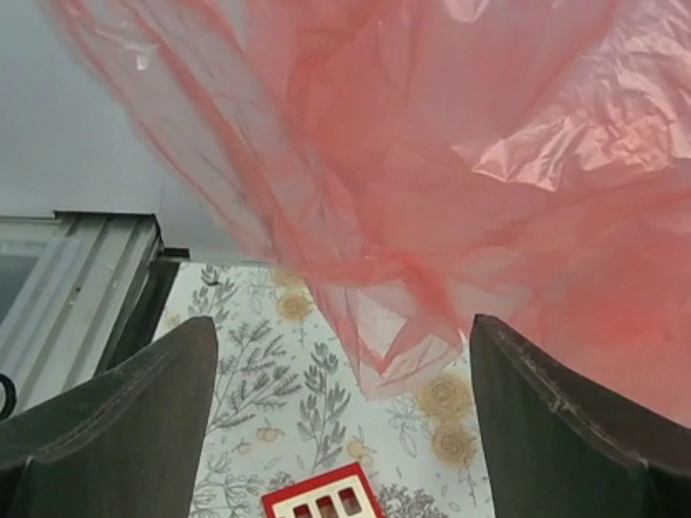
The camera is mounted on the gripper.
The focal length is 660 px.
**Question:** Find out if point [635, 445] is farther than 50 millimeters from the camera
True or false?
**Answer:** True.

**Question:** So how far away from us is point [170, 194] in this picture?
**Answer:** About 590 millimeters from the camera.

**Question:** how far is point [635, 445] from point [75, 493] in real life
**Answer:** Approximately 67 millimeters.

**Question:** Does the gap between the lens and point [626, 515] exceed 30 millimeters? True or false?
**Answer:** True.

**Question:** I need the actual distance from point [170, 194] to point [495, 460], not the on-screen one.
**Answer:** About 506 millimeters, straight-line.

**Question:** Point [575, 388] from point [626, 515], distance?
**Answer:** 34 millimeters

